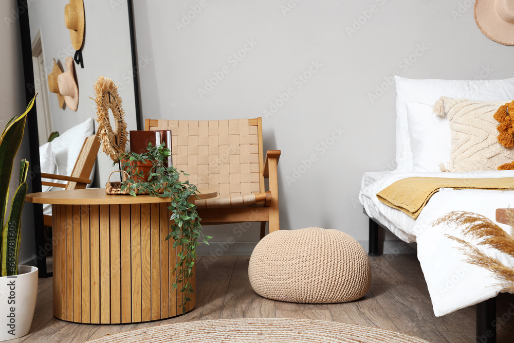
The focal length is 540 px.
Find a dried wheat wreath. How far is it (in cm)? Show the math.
Pixel: (102, 118)
Endpoints: (102, 76), (116, 160)
Span in pixels = sqrt((116 - 102)^2 + (160 - 76)^2) = 85 px
True span: about 34.2 cm
Distance from the camera = focal length * true span / span in pixels = 540 * 34.2 / 85 = 217.3 cm
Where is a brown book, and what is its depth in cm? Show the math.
Pixel: (167, 143)
Endpoints: (164, 129), (171, 165)
Span in pixels = sqrt((171 - 164)^2 + (165 - 129)^2) = 37 px
True span: about 14.8 cm
Distance from the camera = focal length * true span / span in pixels = 540 * 14.8 / 37 = 216.0 cm
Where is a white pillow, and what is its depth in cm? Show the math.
Pixel: (427, 137)
Endpoints: (420, 103), (435, 171)
Span in pixels = sqrt((435 - 420)^2 + (171 - 103)^2) = 70 px
True span: about 36.5 cm
Distance from the camera = focal length * true span / span in pixels = 540 * 36.5 / 70 = 281.6 cm
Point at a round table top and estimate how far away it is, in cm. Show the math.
Pixel: (102, 197)
Endpoints: (26, 199), (217, 194)
Span in pixels = sqrt((217 - 26)^2 + (199 - 194)^2) = 191 px
True span: about 70.8 cm
Distance from the camera = focal length * true span / span in pixels = 540 * 70.8 / 191 = 200.2 cm
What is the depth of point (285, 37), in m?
3.196
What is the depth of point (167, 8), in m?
3.207
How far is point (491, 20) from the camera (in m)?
3.209
